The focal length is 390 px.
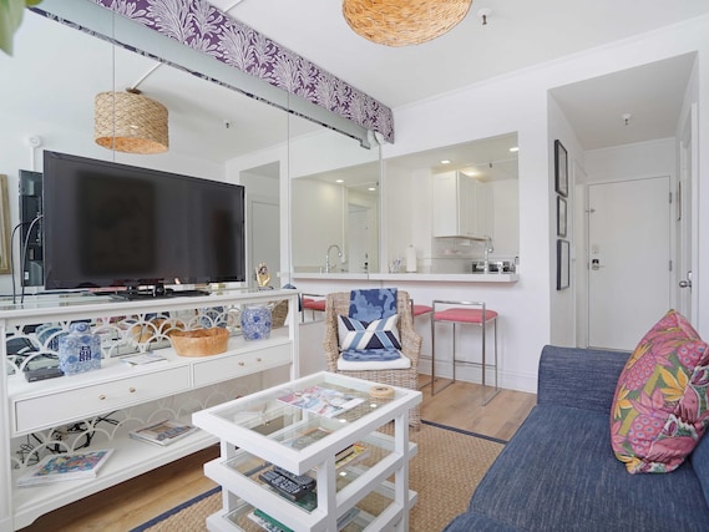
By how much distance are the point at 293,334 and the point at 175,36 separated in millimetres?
1824

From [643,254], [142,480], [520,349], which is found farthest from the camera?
[643,254]

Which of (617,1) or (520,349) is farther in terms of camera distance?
(520,349)

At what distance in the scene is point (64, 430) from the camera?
1856 millimetres

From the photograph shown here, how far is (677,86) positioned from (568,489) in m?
3.44

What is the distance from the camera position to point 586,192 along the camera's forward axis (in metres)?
4.75

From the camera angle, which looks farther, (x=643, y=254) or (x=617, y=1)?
(x=643, y=254)

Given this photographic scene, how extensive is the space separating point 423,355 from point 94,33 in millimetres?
3365

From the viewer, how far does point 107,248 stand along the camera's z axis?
190 cm

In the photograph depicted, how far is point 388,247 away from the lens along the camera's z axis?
4214mm

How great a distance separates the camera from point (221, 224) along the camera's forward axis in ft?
7.75

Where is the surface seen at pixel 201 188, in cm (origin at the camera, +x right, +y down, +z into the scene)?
(-87, -44, 226)

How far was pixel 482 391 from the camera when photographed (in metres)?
3.14

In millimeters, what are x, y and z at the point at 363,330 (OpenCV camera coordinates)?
(64, 463, 2798)

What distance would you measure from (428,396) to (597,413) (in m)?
1.65

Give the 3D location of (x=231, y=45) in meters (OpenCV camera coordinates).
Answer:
(-0.76, -1.36, 2.45)

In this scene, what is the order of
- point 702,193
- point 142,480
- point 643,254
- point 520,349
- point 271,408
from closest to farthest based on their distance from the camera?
point 271,408, point 142,480, point 702,193, point 520,349, point 643,254

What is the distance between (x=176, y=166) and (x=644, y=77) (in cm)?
333

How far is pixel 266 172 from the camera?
9.19 feet

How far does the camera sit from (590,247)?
15.7 feet

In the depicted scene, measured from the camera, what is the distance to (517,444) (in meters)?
1.34

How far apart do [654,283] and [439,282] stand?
2683 mm

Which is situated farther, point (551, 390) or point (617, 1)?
point (617, 1)
